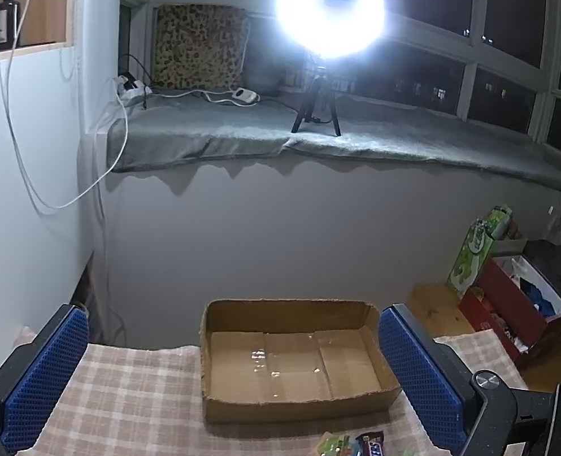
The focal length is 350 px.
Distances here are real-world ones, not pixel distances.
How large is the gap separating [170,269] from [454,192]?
32.75 inches

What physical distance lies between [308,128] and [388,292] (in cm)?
58.2

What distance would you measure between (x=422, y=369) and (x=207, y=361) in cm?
37.9

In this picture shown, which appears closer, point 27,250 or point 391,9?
point 27,250

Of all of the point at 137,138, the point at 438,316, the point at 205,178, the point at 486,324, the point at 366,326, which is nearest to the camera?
the point at 366,326

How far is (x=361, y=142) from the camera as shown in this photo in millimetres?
830

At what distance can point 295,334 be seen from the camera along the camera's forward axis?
525 millimetres

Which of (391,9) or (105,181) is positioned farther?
(391,9)

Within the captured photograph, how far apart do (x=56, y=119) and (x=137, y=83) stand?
48.6 cm

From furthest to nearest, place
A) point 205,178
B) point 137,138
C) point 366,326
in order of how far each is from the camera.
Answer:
1. point 205,178
2. point 137,138
3. point 366,326

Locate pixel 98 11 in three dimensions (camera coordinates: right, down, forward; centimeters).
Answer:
(-41.0, -50.7, 61.2)

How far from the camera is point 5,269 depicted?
0.381 m

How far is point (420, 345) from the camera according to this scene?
90mm

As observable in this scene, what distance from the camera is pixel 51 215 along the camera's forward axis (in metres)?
0.548

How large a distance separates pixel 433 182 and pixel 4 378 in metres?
0.983

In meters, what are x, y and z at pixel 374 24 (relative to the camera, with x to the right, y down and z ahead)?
(0.256, -0.507, 0.752)

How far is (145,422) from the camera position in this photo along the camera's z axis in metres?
0.355

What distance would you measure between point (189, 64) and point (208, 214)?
74.6 cm

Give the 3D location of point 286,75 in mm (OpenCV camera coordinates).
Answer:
(36, -630, 1350)

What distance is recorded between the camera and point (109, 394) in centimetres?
37.4

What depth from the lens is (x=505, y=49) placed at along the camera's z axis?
4.836 feet

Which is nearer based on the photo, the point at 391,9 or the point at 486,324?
the point at 486,324

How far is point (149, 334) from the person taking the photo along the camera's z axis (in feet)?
3.303
